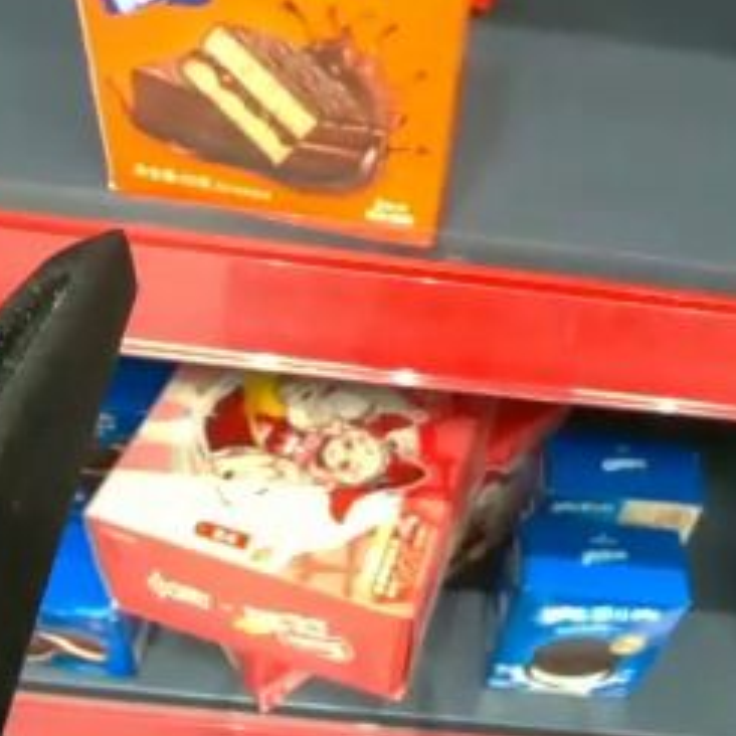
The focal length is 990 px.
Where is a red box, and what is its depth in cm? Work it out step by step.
Position in the image: (272, 511)
Opposite edges: (108, 474), (447, 551)
Span in pixels = √((447 − 108)² + (551 − 474)²) = 348 px
True span ≈ 15.7 cm
Depth = focal length × true span ÷ span in pixels = 990 × 15.7 ÷ 348 = 44.7 cm
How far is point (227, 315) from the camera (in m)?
0.305
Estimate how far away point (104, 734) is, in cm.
60.8
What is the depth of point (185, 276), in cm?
29.8
